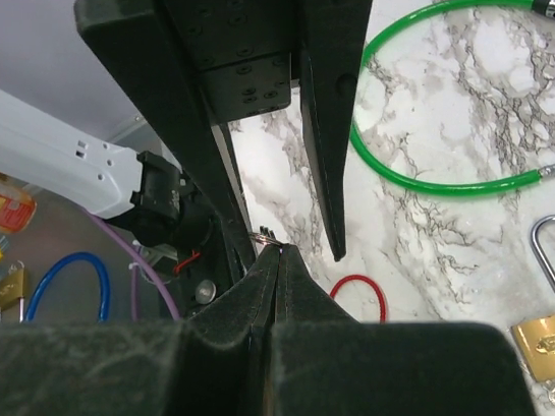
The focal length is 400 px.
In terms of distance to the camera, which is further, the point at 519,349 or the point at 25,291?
the point at 25,291

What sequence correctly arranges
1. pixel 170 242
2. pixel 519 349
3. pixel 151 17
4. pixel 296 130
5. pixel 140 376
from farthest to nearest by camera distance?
pixel 296 130 → pixel 170 242 → pixel 519 349 → pixel 151 17 → pixel 140 376

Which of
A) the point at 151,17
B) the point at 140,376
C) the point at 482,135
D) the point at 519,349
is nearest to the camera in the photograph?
the point at 140,376

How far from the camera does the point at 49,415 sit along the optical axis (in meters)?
0.03

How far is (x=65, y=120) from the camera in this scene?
0.70m

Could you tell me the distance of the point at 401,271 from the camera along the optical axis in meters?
0.40

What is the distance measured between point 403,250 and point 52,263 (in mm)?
564

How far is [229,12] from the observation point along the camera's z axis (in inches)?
4.89

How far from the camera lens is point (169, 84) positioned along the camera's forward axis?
12.4cm

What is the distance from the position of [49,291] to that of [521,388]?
0.74m

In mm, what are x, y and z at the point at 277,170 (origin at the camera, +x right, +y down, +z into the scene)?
(0, -50, 526)

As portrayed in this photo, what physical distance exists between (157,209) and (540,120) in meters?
0.40

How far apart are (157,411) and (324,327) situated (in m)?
0.01

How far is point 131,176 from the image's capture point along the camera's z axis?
1.344 ft

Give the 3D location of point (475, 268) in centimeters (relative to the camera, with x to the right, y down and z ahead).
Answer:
(18.8, 5.7, 37.0)

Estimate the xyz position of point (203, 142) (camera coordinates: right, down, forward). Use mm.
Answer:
(-26, -23, 143)

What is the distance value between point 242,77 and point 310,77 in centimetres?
3.8

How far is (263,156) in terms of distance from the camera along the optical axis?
547 mm

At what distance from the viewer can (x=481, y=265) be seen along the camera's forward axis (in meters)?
0.37

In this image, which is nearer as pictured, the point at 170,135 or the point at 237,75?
the point at 170,135

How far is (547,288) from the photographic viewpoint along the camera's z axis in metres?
0.34

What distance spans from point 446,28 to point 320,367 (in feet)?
1.79
